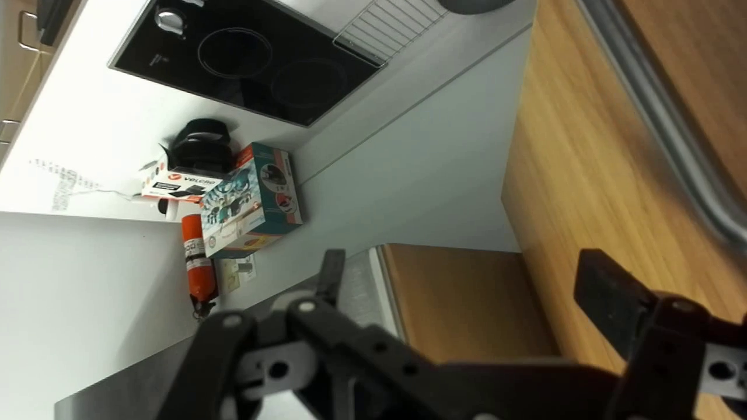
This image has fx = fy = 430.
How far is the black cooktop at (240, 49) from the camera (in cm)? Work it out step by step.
True span: about 49.4 cm
Opposite edges: (139, 19), (359, 85)
Apparent span = sqrt((359 - 139)^2 + (85 - 19)^2) = 230 px
Distance from the camera = focal length * true span / apparent span = 430 * 49.4 / 230 = 92.4 cm
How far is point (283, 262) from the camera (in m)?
1.377
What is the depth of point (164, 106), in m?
0.978
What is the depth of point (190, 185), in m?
1.235
